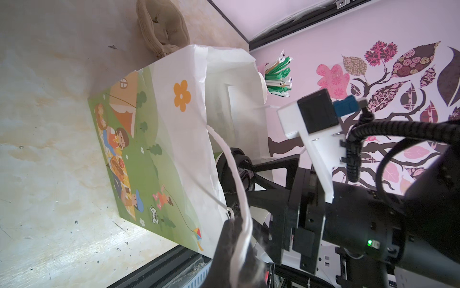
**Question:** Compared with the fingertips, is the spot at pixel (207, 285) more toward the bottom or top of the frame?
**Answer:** bottom

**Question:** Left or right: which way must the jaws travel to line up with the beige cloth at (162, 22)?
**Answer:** left

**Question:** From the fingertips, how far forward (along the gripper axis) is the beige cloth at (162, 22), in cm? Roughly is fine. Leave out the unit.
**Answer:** 38

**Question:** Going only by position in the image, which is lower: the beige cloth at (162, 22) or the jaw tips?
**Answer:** the jaw tips

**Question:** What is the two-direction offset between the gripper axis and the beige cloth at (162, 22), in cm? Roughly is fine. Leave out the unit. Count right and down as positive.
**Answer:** [-16, -14]

